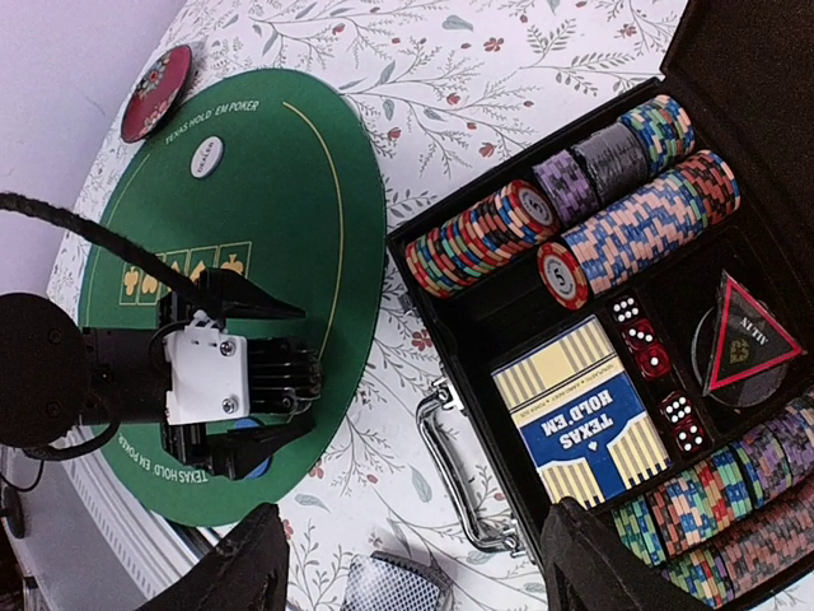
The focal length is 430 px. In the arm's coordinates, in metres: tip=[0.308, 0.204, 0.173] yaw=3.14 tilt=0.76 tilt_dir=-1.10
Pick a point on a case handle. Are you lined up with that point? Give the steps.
Case handle: pixel (487, 540)
Where the gripper would land if it went straight down: (516, 451)
Offset right in the picture: about -0.021 m
Offset up in the picture: about -0.057 m
Picture right, in the arm's axes = (cos(yaw), sin(yaw)) = (cos(3.14), sin(3.14)) = (-1.000, 0.002)
Picture up, in the arm's axes = (-sin(yaw), cos(yaw)) = (-0.002, -1.000)
Move = offset right * picture right + offset up * picture up = -0.021 * (-1.000, 0.002) + (-0.057) * (-0.002, -1.000) = (0.021, 0.057) m
Goal = tip + move = (0.308, 0.204) + (0.021, 0.057) = (0.329, 0.261) m
Length of the move = sqrt(0.021^2 + 0.057^2) = 0.061 m
Lined up (within 0.02 m)? 0.061 >= 0.02, so no
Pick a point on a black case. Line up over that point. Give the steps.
Black case: pixel (739, 63)
Where the gripper would land if it went straight down: (516, 451)
Offset right in the picture: about 0.149 m
Offset up in the picture: about 0.180 m
Picture right, in the arm's axes = (cos(yaw), sin(yaw)) = (cos(3.14), sin(3.14)) = (-1.000, 0.002)
Picture up, in the arm's axes = (-sin(yaw), cos(yaw)) = (-0.002, -1.000)
Move = offset right * picture right + offset up * picture up = 0.149 * (-1.000, 0.002) + 0.180 * (-0.002, -1.000) = (-0.149, -0.180) m
Goal = tip + move = (0.308, 0.204) + (-0.149, -0.180) = (0.159, 0.024) m
Length of the move = sqrt((-0.149)^2 + (-0.180)^2) = 0.234 m
Lined up before the move (within 0.02 m)? 0.234 >= 0.02, so no
